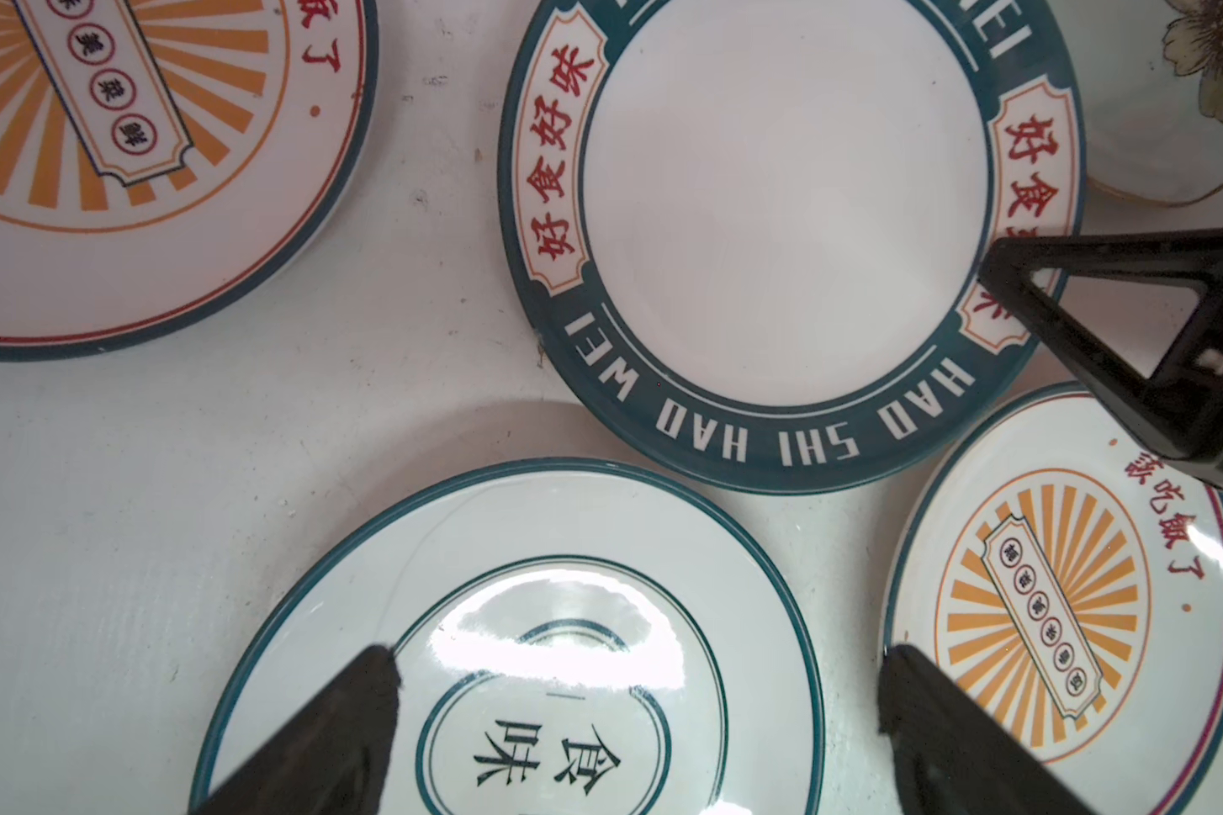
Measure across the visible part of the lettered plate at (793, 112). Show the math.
Real size ≈ 20.4 cm
Edges: (499, 184), (1082, 175)
Size in pixels = √((1082 - 499)² + (184 - 175)²) = 583 px
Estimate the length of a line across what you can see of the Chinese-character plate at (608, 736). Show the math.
Real size ≈ 18.2 cm
Edges: (237, 667), (816, 667)
Size in pixels = 816 - 237 = 579 px
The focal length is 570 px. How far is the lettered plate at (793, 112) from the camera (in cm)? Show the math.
Distance = focal length · real size / size in pixels = 570 · 20.4 / 583 = 19.9 cm
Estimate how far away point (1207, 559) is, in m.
0.268
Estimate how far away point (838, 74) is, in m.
0.208
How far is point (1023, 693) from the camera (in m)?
0.253
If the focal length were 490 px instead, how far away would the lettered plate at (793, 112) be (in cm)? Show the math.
Distance = focal length · real size / size in pixels = 490 · 20.4 / 583 = 17.1 cm
